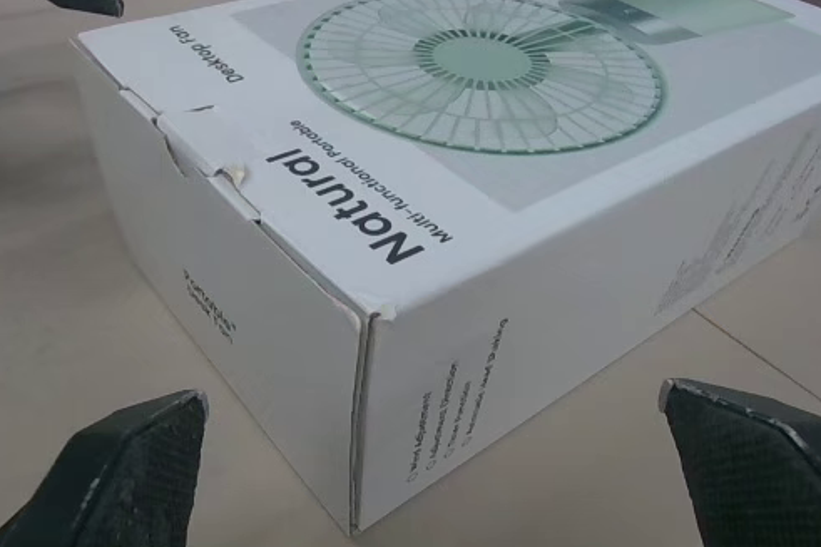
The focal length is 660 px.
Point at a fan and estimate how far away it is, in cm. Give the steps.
Pixel: (460, 69)
Edges: (300, 49), (660, 94)
Size in pixels = sqrt((660 - 300)**2 + (94 - 49)**2) = 363 px
Physical size ~ 11.6 cm
Distance = focal length * physical size / size in pixels = 660 * 11.6 / 363 = 21.1 cm
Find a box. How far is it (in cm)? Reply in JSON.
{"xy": [417, 194], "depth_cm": 16.2}
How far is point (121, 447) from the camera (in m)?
0.071
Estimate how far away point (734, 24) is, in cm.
24.9
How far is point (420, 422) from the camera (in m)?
0.171
